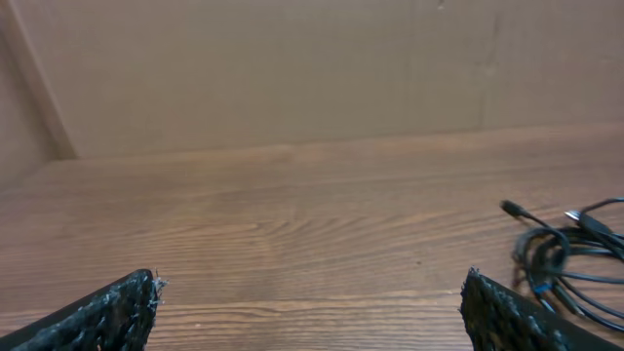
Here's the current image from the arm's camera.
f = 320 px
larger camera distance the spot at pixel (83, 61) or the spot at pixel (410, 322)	The spot at pixel (83, 61)
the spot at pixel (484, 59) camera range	56 cm
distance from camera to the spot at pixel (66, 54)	54 cm
